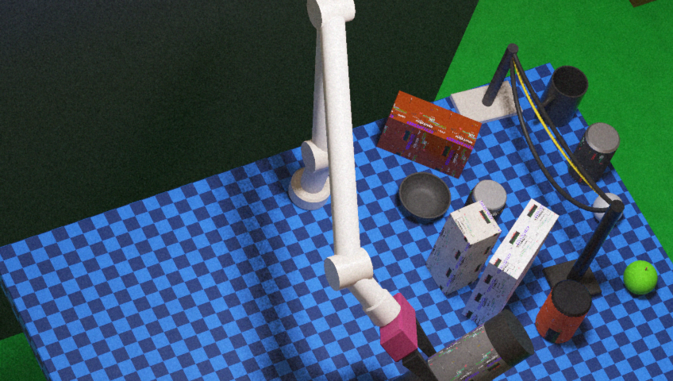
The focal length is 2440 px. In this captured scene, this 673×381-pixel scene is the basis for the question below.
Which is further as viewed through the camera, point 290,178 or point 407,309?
point 290,178

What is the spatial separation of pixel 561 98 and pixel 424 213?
1.117ft

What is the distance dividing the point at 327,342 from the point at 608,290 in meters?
0.54

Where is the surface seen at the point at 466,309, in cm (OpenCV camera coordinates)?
(22.9, 21.1, 431.5)

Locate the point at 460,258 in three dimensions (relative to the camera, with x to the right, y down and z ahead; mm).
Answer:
(215, 118, 4237)

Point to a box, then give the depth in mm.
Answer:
(463,247), 4214 mm

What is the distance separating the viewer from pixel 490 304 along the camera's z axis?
4263 mm

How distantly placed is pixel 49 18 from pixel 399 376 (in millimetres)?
844

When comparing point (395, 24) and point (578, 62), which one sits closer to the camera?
point (395, 24)

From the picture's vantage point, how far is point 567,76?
4554mm

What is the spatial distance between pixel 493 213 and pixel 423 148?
8.37 inches

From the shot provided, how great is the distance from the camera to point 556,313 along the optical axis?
4.26 metres

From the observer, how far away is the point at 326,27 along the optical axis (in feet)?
13.29

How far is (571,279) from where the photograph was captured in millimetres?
4381

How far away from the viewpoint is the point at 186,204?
170.51 inches

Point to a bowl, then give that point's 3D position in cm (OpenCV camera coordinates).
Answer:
(424, 195), at (16.1, 0.9, 443.9)

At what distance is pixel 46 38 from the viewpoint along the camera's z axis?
417.5 cm

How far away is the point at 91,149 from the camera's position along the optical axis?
460.9cm
